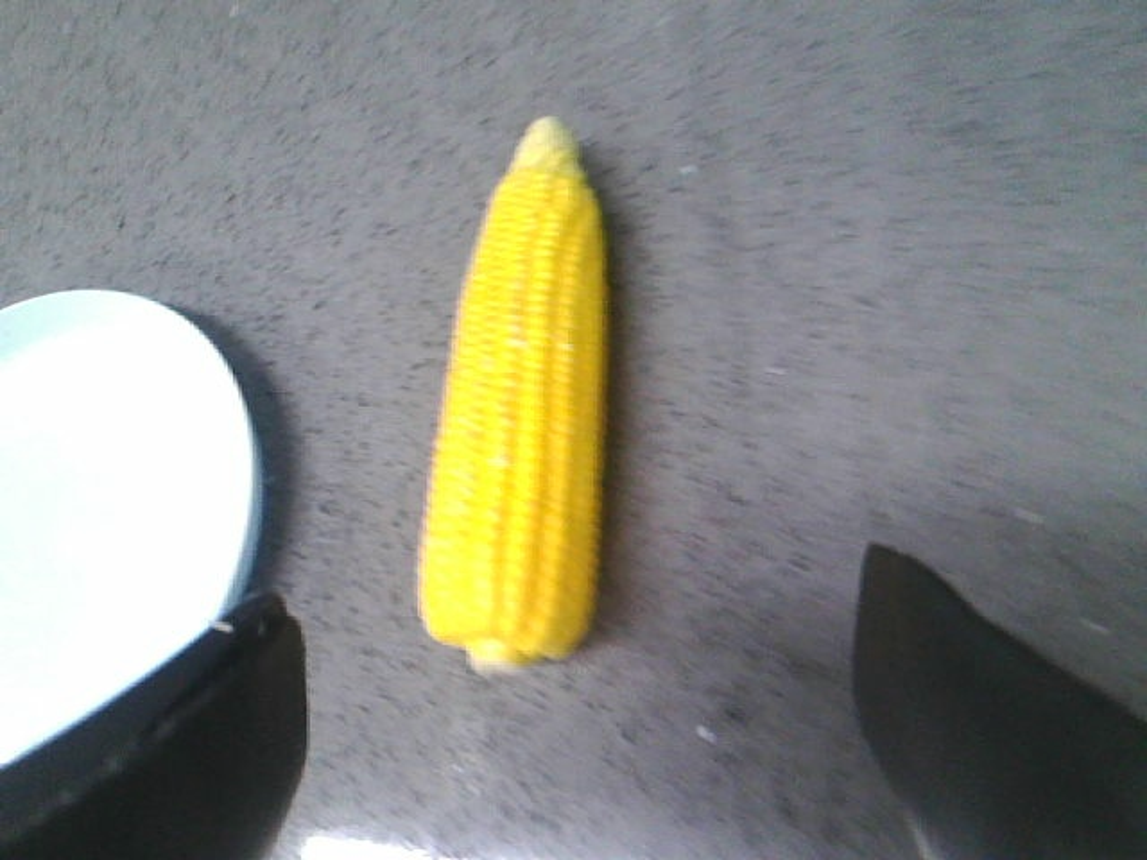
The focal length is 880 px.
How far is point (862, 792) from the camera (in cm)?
23.8
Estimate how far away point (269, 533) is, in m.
0.309
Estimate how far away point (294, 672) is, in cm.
11.2
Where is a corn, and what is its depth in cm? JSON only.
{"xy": [508, 565], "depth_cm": 23.5}
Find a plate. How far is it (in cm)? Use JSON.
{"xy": [129, 457], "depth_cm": 33.1}
